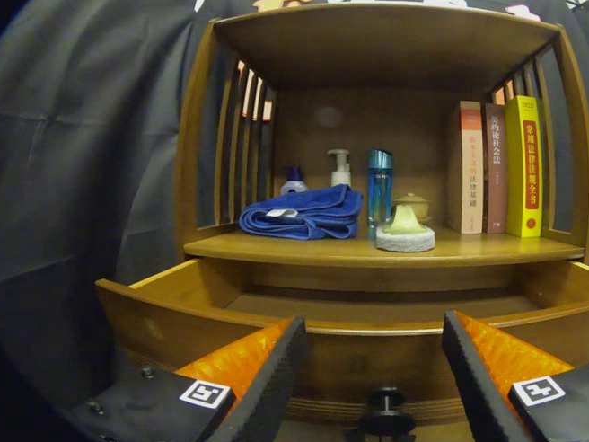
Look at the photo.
- What's the z-distance of the pump bottle near (340, 169) from the camera? Give it in centimetres.
- 63.5 cm
- Judge whether the folded blue towel near (304, 214) lies more than 90 cm away from the camera. Write 1 for yes and 0 for no.
- 0
- In the actual world, the pump bottle near (340, 169) is how far from the folded blue towel near (304, 214)? Give it in centimetres.
- 23.1 cm
